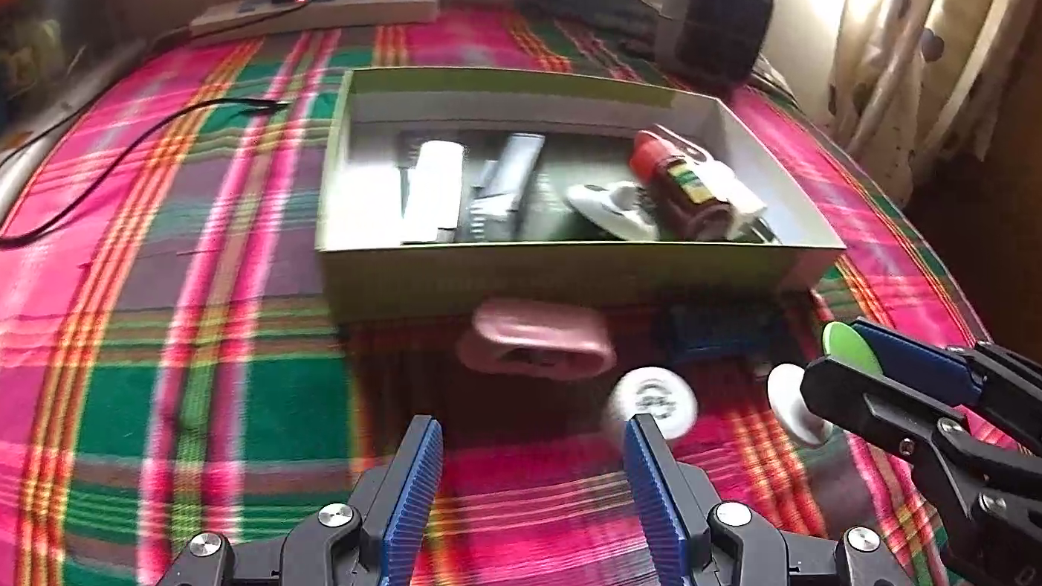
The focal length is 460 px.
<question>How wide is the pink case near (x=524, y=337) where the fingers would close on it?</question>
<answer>About 0.024 m</answer>
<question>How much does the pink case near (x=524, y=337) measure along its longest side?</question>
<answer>About 0.047 m</answer>
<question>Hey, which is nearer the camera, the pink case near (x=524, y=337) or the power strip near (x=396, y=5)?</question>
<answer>The pink case</answer>
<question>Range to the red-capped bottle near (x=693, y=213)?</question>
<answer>About 0.196 m</answer>
